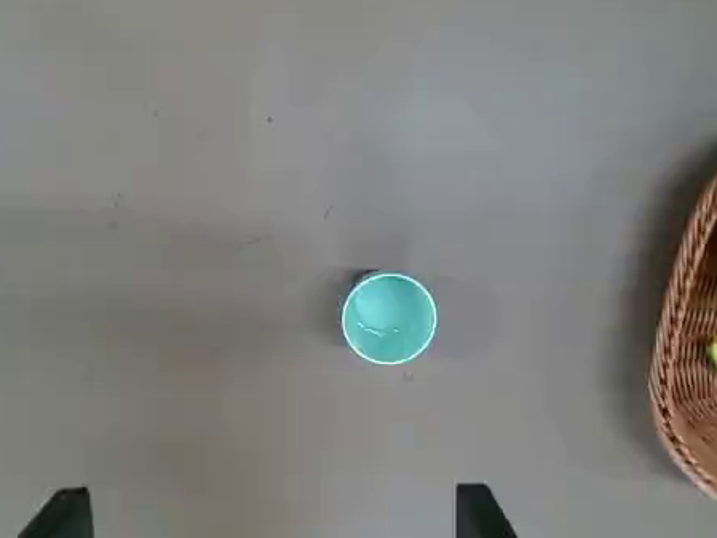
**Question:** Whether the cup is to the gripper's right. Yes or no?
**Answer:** yes

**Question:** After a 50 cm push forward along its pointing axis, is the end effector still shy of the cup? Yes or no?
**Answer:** no

